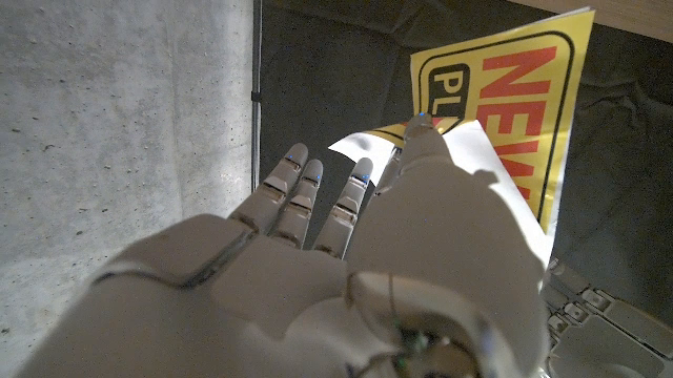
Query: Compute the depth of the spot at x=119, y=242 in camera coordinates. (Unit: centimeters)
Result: Maybe 56.6 cm.
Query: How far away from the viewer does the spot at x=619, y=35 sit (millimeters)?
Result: The depth is 366 mm.
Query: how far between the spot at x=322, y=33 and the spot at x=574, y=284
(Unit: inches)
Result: Somewhere around 24.2 in.
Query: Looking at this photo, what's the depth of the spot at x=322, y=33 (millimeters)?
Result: It's 555 mm away.
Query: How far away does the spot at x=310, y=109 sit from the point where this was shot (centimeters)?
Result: Roughly 64.2 cm from the viewpoint.
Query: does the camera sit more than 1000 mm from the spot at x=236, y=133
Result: No
